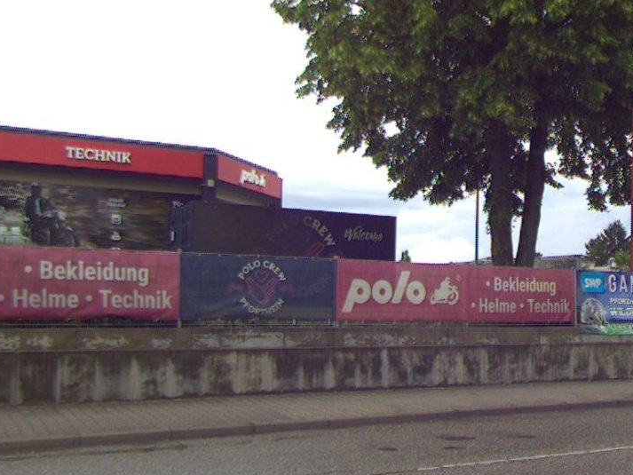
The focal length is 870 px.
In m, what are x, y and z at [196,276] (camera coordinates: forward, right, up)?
(12.97, -1.70, -0.55)

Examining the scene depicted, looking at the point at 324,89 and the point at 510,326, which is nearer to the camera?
the point at 510,326

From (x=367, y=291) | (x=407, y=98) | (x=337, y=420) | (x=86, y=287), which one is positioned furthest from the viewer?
(x=407, y=98)

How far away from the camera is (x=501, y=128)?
2262cm

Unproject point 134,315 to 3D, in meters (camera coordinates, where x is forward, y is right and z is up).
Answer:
(12.74, -2.53, -1.07)

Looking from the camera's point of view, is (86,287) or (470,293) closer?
(86,287)

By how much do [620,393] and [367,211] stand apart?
1282 centimetres

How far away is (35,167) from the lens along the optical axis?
2832 centimetres

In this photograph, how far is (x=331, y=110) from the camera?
22020mm

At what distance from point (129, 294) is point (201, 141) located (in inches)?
712

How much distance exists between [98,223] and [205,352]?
17.2m

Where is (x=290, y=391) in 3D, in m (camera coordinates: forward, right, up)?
(13.10, -0.36, -2.20)

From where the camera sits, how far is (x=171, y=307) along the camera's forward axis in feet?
42.0

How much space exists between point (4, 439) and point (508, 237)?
15.3 meters

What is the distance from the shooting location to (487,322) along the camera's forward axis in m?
15.1

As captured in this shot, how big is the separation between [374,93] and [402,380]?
7757mm

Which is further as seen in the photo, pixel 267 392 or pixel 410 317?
pixel 410 317

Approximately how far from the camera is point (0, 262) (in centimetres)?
1194

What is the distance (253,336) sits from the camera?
43.4 feet

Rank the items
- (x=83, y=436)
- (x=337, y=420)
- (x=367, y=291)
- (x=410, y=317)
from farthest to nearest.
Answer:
(x=410, y=317), (x=367, y=291), (x=337, y=420), (x=83, y=436)

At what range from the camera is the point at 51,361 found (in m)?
11.9

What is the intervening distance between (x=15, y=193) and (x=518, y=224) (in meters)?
15.5

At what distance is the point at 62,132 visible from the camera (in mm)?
28280
